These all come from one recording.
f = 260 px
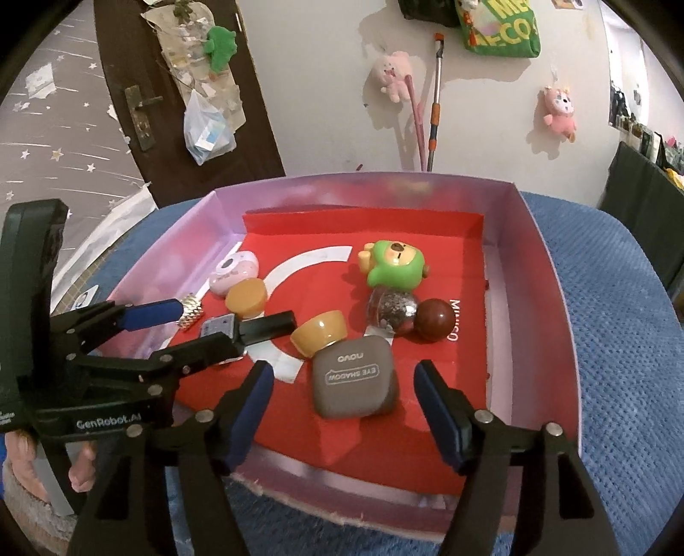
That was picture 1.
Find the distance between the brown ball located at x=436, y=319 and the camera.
Around 0.150m

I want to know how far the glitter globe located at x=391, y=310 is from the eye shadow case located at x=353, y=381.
Around 0.050m

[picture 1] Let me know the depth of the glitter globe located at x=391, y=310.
Around 0.160m

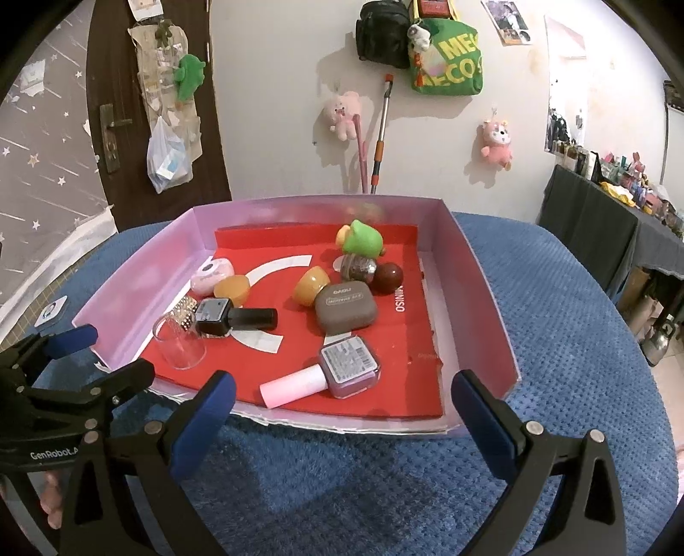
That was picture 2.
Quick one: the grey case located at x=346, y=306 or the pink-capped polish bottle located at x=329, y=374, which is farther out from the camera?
The grey case

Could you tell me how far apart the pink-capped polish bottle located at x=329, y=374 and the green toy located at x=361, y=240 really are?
Around 0.140m

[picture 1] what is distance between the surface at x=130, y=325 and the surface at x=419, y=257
Around 0.223m

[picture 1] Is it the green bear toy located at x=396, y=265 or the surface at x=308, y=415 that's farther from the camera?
The green bear toy located at x=396, y=265

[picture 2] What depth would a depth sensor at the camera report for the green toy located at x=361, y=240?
Around 0.248m

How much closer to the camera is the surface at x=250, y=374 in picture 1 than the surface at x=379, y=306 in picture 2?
0.125m

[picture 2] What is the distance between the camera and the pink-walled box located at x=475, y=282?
Around 0.157m

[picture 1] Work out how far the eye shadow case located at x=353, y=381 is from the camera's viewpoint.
Around 0.136m

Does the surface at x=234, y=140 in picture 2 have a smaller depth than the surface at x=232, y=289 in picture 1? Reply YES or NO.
NO

